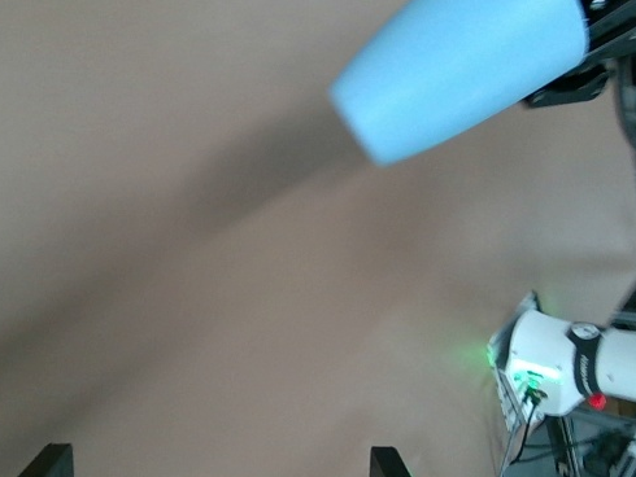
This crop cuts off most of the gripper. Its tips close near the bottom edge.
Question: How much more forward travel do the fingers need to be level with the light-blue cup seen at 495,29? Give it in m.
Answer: around 0.107 m

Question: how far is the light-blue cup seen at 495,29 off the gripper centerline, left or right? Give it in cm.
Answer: right 13.3 cm

